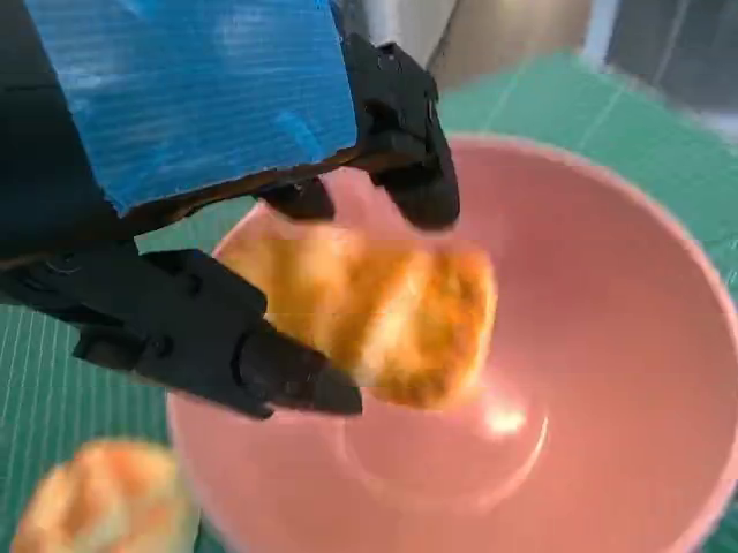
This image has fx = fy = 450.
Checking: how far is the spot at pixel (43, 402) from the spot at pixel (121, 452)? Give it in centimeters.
11.5

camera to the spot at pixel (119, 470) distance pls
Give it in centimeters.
20.6

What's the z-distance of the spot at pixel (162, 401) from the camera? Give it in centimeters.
27.1

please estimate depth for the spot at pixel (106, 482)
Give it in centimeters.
20.1

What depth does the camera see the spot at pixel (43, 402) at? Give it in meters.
0.286

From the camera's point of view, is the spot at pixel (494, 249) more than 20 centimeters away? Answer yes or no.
yes

